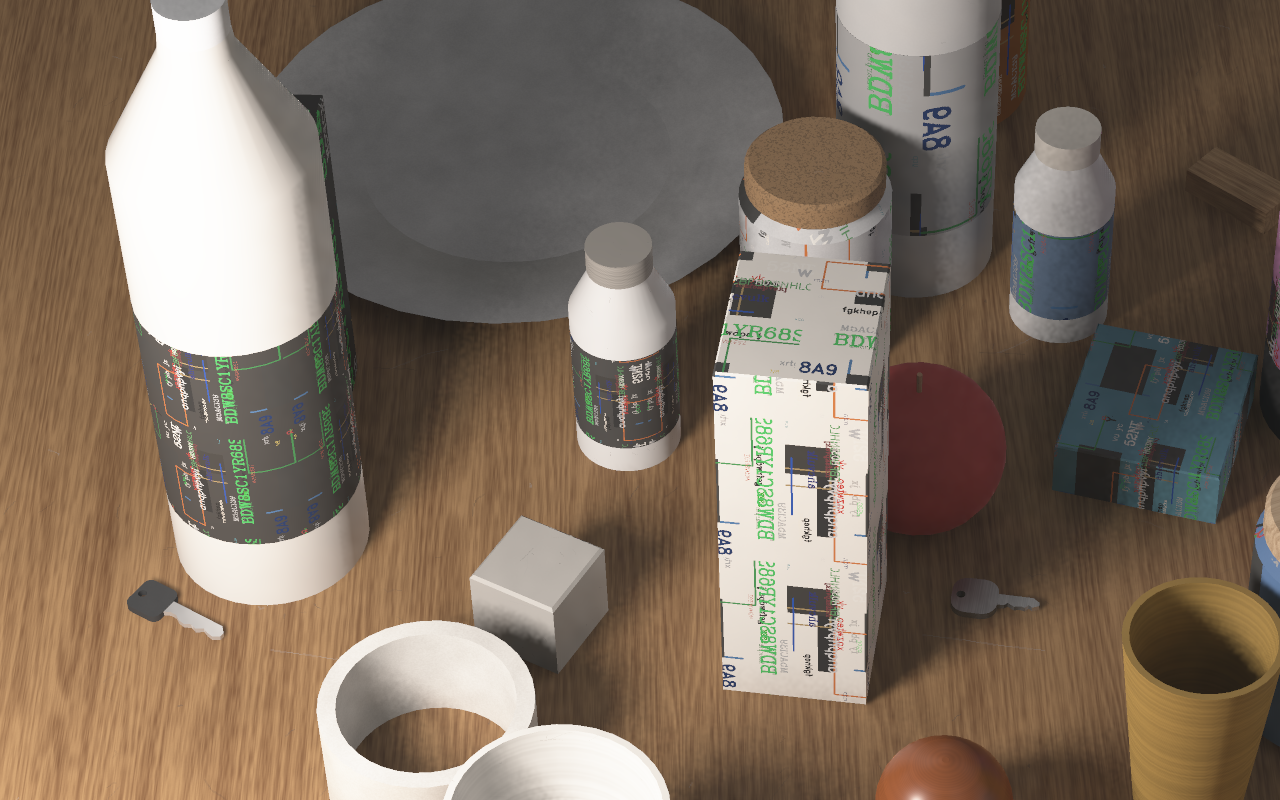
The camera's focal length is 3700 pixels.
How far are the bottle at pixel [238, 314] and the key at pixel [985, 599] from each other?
It's about 36 cm.
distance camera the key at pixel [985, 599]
It's about 163 cm away.
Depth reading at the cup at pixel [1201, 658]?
About 153 cm.
